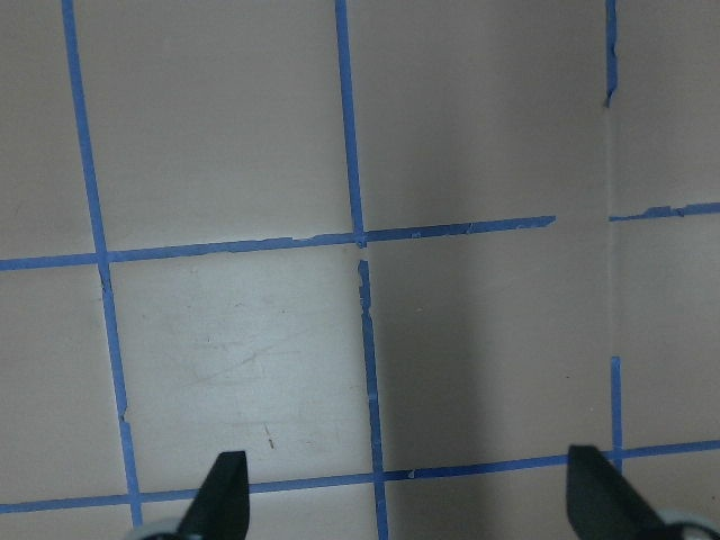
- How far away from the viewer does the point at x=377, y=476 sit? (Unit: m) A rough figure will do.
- 0.52 metres
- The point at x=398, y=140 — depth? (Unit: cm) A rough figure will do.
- 48 centimetres
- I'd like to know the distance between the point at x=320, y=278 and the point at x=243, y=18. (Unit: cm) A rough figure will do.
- 24 centimetres
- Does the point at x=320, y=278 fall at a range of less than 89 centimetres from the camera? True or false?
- True
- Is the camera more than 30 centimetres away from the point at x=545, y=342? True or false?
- True
